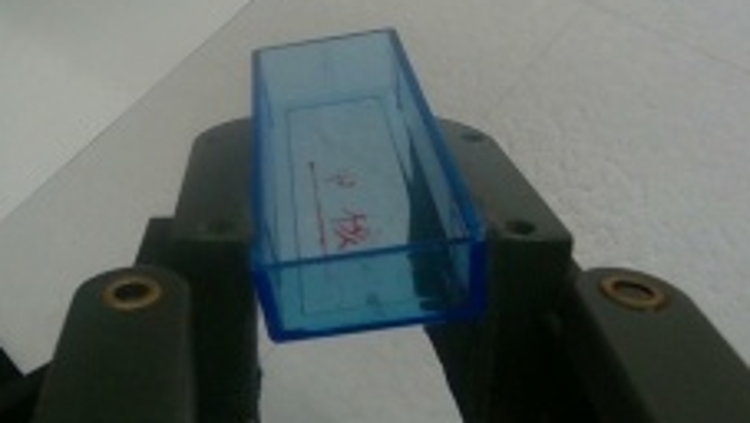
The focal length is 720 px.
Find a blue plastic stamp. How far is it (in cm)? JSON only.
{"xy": [368, 229], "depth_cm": 8.1}
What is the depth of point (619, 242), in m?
0.186
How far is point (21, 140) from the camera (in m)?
0.244
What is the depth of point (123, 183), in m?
0.226
